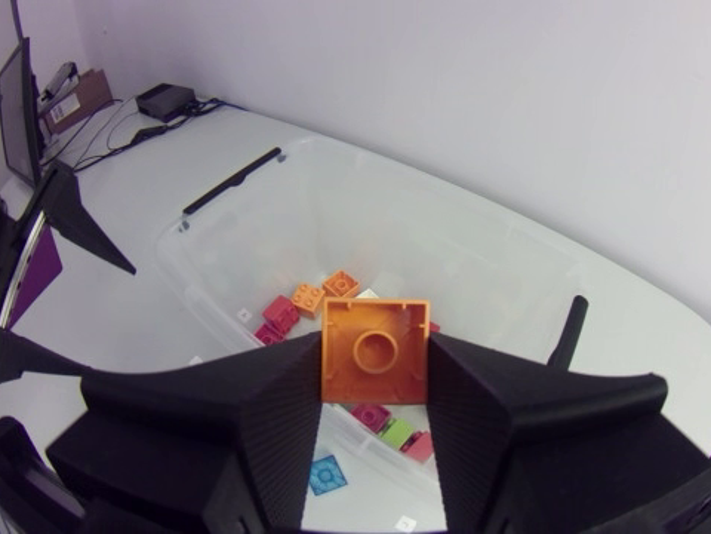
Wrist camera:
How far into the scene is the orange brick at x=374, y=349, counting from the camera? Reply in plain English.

It's roughly 0.102 metres from the lens.

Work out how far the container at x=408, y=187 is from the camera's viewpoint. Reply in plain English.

The depth is 0.268 metres.

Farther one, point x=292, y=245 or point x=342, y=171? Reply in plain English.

I think point x=292, y=245.

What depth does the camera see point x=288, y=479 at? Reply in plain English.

Roughly 0.068 metres.

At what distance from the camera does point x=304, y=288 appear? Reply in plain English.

The camera is 0.384 metres from point x=304, y=288.

